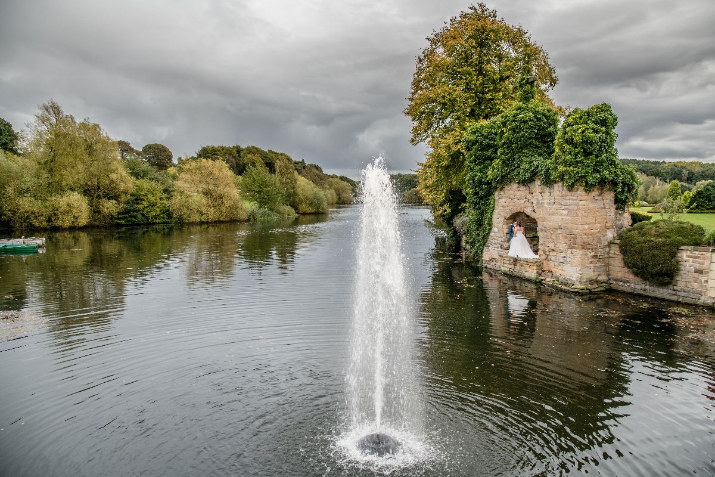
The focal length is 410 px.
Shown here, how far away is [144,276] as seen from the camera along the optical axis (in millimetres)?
17656

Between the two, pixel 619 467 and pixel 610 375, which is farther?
pixel 610 375

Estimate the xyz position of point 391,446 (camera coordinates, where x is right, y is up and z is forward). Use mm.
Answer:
(469, -2901, 5734)

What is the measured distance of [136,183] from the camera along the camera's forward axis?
161 ft

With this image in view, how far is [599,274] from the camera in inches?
587

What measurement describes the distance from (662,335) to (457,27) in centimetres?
1927

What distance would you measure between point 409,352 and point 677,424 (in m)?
4.71

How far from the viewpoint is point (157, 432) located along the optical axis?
6.08 metres

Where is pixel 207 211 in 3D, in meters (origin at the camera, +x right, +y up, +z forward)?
(-18.90, 3.33, 51.72)

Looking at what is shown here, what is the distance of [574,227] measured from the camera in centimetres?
1470

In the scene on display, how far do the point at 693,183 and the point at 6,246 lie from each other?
255 feet

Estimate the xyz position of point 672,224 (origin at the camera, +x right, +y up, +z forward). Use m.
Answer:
(10.28, 0.46, 13.41)

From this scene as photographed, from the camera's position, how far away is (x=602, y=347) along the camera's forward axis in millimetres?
9273

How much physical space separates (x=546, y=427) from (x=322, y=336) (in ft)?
17.8

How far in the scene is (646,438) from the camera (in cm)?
584

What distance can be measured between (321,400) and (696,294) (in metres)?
12.1

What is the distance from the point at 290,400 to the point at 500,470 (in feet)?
11.4

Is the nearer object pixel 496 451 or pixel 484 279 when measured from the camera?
pixel 496 451

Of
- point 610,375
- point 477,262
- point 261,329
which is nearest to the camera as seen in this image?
point 610,375

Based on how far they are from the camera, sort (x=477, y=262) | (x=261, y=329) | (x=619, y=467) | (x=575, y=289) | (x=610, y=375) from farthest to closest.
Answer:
(x=477, y=262), (x=575, y=289), (x=261, y=329), (x=610, y=375), (x=619, y=467)

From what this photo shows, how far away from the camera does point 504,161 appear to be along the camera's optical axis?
1800 cm

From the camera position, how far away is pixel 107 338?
9.87 meters

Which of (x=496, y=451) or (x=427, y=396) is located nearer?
(x=496, y=451)
